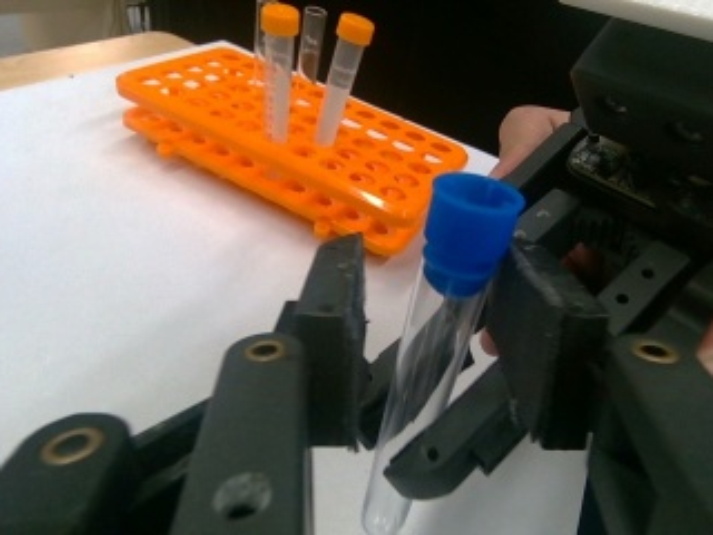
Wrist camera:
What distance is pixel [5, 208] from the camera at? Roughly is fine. 30cm
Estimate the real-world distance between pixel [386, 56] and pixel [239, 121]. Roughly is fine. 88cm
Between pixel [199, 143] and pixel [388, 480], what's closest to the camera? pixel [388, 480]
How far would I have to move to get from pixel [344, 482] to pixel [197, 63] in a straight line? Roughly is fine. 34cm
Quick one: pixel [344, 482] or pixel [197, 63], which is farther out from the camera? pixel [197, 63]
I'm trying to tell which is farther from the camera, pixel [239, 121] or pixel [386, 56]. pixel [386, 56]
